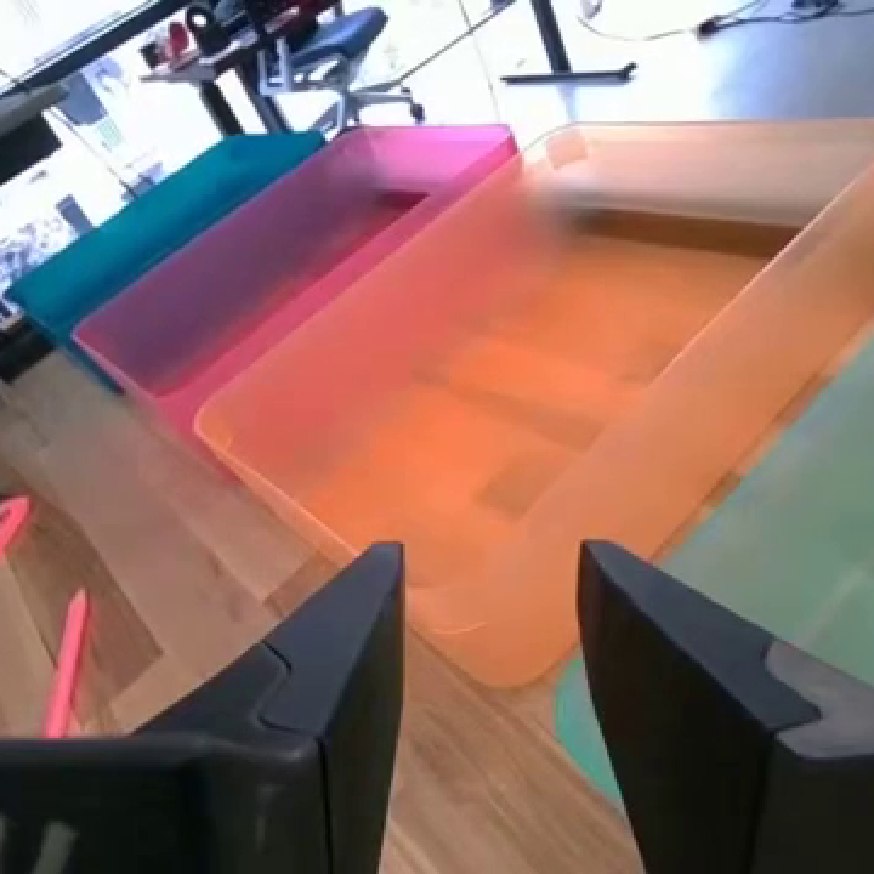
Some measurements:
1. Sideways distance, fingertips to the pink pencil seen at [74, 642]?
left by 178 mm
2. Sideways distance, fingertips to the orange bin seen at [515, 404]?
right by 31 mm
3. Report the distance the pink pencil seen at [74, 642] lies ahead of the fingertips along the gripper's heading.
215 mm
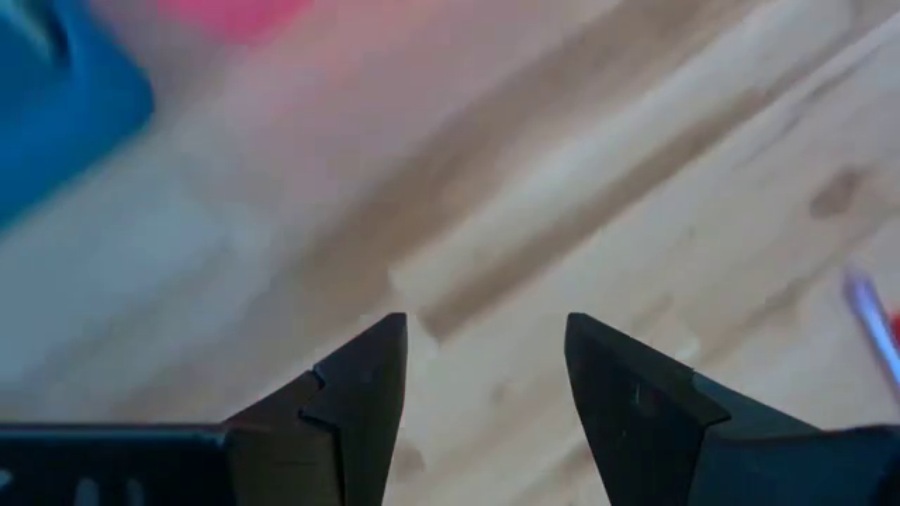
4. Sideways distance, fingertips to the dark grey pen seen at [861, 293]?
right by 221 mm
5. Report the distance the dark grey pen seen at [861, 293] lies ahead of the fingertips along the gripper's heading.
138 mm
